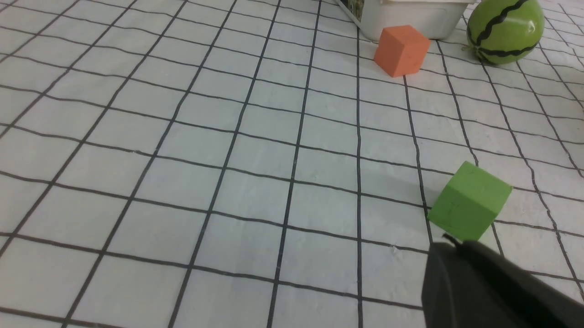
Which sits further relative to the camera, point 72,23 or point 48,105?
point 72,23

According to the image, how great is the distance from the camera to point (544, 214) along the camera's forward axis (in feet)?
0.992

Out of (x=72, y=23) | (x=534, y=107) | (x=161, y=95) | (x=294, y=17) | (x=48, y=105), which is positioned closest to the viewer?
(x=48, y=105)

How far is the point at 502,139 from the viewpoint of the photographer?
0.361 metres

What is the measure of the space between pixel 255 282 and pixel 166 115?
0.491 feet

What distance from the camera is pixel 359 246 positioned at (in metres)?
0.253

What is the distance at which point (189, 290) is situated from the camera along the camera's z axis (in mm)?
215

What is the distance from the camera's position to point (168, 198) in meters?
0.253

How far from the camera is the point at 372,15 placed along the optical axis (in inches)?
16.72

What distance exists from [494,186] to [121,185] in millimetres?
234

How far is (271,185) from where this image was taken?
0.276 m

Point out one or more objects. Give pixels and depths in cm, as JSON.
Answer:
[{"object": "orange cube", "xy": [401, 50], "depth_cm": 38.0}, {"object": "green cube", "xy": [470, 201], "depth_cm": 25.3}]

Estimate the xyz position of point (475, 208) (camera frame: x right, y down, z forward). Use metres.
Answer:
(0.111, 0.024, 0.253)

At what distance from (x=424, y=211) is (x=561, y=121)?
218 millimetres

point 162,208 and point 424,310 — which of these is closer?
point 424,310

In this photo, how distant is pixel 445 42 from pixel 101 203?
0.405m

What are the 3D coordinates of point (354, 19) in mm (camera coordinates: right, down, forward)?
(67, -166, 457)

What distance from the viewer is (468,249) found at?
4.21 inches
